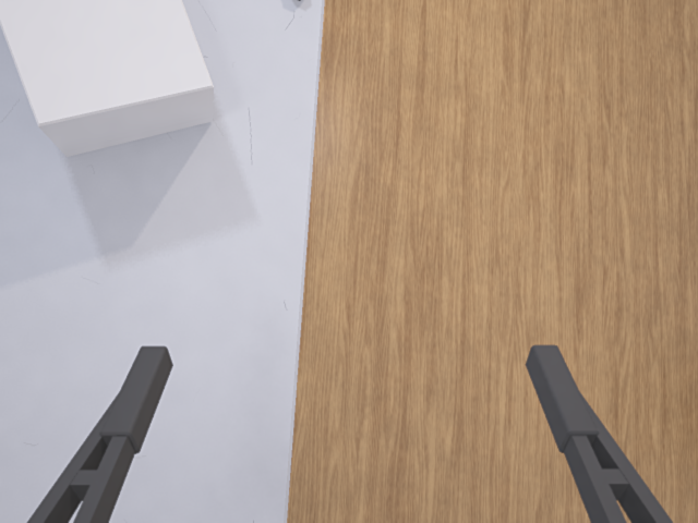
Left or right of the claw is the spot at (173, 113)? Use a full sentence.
Relative to the gripper, the spot at (173, 113) is on the left.

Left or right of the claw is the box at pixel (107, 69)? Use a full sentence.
Relative to the gripper, the box at pixel (107, 69) is on the left.

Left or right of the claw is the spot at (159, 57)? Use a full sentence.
Relative to the gripper, the spot at (159, 57) is on the left.

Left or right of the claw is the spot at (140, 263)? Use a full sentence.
Relative to the gripper, the spot at (140, 263) is on the left.

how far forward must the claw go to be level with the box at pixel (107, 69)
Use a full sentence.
The box at pixel (107, 69) lies ahead of the gripper tips, along the gripper axis, by 11.2 centimetres.

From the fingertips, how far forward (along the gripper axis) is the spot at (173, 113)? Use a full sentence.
To be level with the spot at (173, 113), the gripper must still advance 12.5 centimetres.

